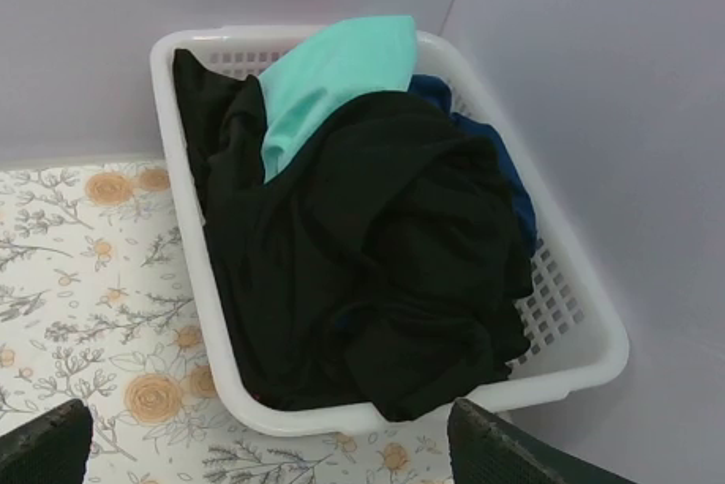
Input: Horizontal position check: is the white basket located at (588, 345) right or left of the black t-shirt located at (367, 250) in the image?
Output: Right.
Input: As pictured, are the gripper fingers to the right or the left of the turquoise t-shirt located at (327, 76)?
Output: Left.
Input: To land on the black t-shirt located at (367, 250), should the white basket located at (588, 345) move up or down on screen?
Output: Up.
